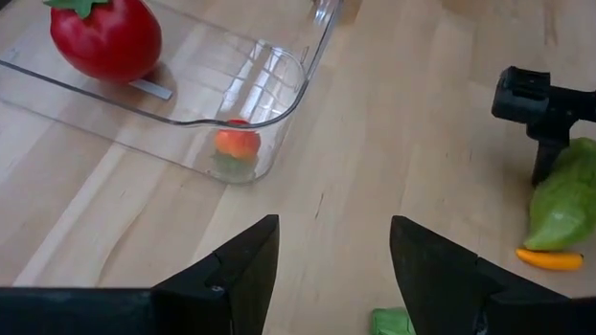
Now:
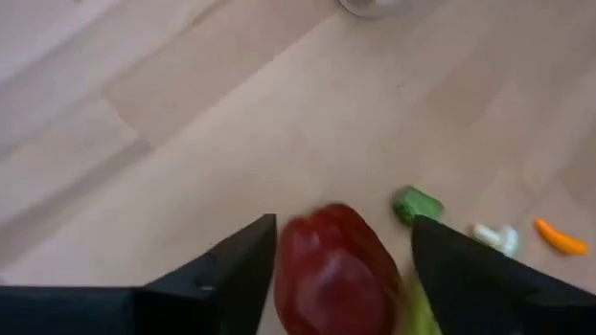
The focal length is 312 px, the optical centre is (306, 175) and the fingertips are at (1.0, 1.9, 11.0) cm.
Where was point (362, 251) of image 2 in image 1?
out of view
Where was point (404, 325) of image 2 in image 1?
out of view
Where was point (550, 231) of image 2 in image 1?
[530, 257]
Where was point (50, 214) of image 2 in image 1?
out of view
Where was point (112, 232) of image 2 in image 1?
out of view
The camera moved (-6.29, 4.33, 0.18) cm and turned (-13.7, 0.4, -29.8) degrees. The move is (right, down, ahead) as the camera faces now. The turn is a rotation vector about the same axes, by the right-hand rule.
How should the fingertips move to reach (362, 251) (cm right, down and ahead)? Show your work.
In image 1: out of view, so can't triangulate
Depth by eye ≈ 16.6 cm
Right of the camera = (x - centre x) · depth / focal length = (362 - 306) · 16.6 / 312 = 3.0 cm
Down from the camera = (y - centre y) · depth / focal length = (251 - 175) · 16.6 / 312 = 4.0 cm
Offset = (right, down, depth) - fingertips = (3.0, 4.0, 16.6) - (1.0, 1.9, 11.0) = (2.0, 2.1, 5.6) cm
Between the fingers? no
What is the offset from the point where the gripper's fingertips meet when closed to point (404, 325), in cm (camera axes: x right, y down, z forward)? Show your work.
In image 1: out of view, so can't triangulate
Depth by eye ≈ 23.6 cm
Right of the camera ≈ 7.5 cm
Down from the camera ≈ 11.5 cm
Offset = (right, down, depth) - fingertips = (7.5, 11.5, 23.6) - (1.0, 1.9, 11.0) = (6.5, 9.6, 12.6) cm
Between the fingers? no
